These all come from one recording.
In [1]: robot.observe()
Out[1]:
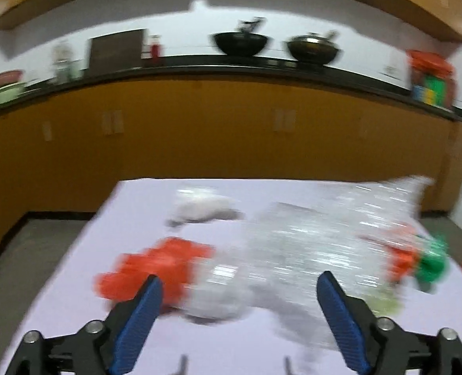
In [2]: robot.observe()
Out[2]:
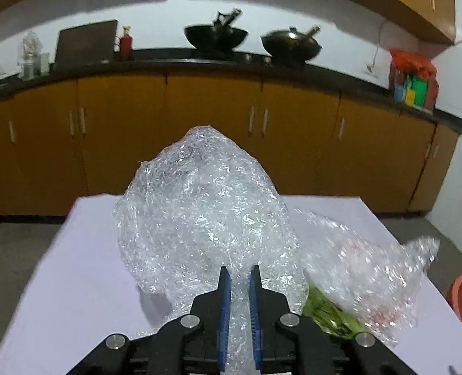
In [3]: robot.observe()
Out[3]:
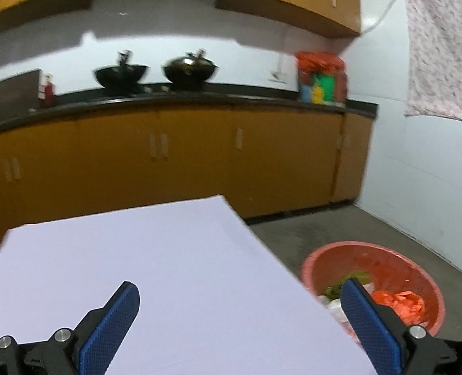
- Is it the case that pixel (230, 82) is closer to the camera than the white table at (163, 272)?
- No.
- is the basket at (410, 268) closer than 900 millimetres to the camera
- Yes.
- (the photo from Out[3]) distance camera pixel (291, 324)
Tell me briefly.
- Looks like 266 millimetres.
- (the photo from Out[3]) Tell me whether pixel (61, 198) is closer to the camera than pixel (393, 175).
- Yes.
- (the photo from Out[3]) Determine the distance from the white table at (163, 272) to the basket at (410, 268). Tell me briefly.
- Around 477 millimetres, point to point.
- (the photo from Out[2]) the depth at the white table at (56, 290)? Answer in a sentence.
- Its depth is about 213 millimetres.
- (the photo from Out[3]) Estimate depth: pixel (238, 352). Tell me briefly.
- Somewhere near 231 millimetres.
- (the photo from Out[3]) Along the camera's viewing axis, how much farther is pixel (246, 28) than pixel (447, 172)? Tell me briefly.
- Estimated 482 millimetres.
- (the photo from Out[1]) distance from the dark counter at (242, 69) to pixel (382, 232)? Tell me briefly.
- roughly 903 millimetres
